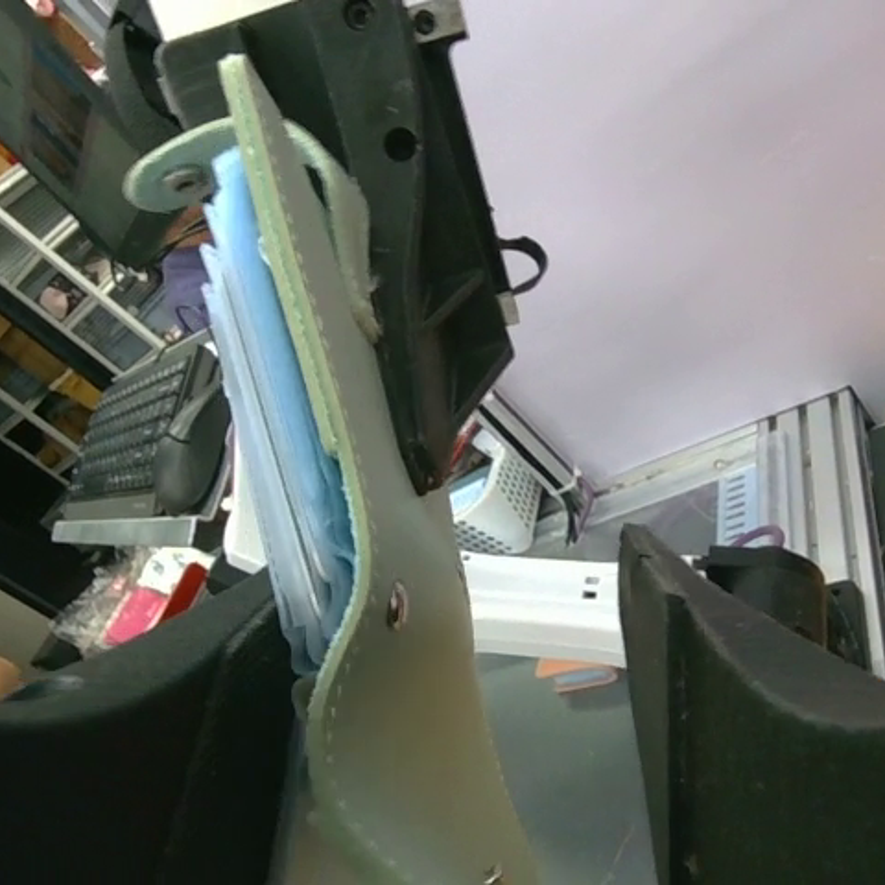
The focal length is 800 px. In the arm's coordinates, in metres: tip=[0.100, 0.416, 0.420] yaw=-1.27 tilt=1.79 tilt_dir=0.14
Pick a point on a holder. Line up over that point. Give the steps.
Holder: pixel (382, 607)
Where the gripper would land: (488, 542)
Error right in the image ≈ 0.001 m
Error up in the image ≈ -0.035 m
Image right, in the arm's axes = (cos(yaw), sin(yaw)) = (cos(-1.27), sin(-1.27)) = (0.296, -0.955)
Image up, in the arm's axes = (-sin(yaw), cos(yaw)) = (0.955, 0.296)
Move = error right · image right + error up · image up = 0.001 · (0.296, -0.955) + (-0.035) · (0.955, 0.296) = (-0.033, -0.011) m
Goal = tip + move = (0.100, 0.416) + (-0.033, -0.011) = (0.067, 0.405) m
Length of the move = √((-0.033)² + (-0.011)²) = 0.035 m
Lined up to begin with (within 0.02 m)? 0.035 ≥ 0.02, so no
